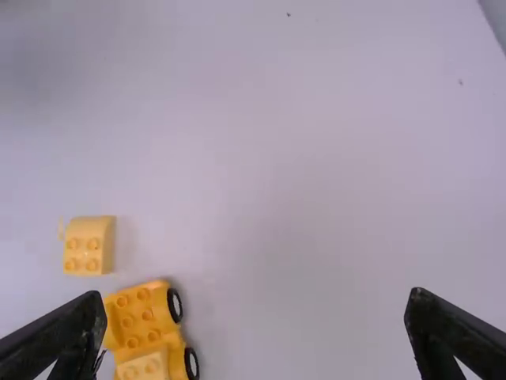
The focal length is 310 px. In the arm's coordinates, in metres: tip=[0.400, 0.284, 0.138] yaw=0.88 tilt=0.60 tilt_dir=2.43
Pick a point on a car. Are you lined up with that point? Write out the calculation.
Car: pixel (143, 321)
Going straight down, the gripper lands at: (253, 265)
Offset right in the picture ≈ -0.085 m
Offset up in the picture ≈ -0.040 m
Picture right, in the arm's axes = (cos(yaw), sin(yaw)) = (cos(0.88), sin(0.88)) = (0.637, 0.771)
Picture up, in the arm's axes = (-sin(yaw), cos(yaw)) = (-0.771, 0.637)
Move = offset right × picture right + offset up × picture up = -0.085 × (0.637, 0.771) + (-0.040) × (-0.771, 0.637) = (-0.023, -0.091) m
Goal = tip + move = (0.400, 0.284) + (-0.023, -0.091) = (0.377, 0.193) m
Distance to move = √((-0.023)² + (-0.091)²) = 0.094 m
Lined up (within 0.02 m)? 0.094 ≥ 0.02, so no
